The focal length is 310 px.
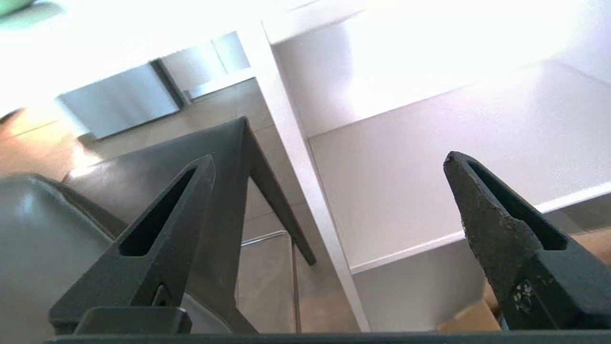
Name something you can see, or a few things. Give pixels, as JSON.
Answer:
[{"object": "slab side leg", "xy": [305, 191]}]

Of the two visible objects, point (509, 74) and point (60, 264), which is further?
point (509, 74)

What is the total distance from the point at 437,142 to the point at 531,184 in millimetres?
159

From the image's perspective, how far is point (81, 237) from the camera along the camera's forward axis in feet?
0.680

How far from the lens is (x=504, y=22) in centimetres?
56.0

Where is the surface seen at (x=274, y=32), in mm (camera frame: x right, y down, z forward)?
(-21, -92, 201)

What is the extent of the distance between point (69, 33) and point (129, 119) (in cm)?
200.0

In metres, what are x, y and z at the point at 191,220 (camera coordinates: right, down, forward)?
(-0.036, 0.015, 0.096)

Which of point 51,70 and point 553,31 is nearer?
point 51,70

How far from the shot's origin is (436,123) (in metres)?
0.585

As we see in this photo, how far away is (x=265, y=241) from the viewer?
1.051 m

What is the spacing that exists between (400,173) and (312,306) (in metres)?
0.522

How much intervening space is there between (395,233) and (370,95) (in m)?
0.293

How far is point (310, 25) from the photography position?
0.203 meters

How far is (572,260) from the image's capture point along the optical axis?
7.0 cm

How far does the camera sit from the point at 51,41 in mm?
172

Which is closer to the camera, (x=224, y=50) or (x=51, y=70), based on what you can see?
(x=51, y=70)

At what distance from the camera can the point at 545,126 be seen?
51.0cm
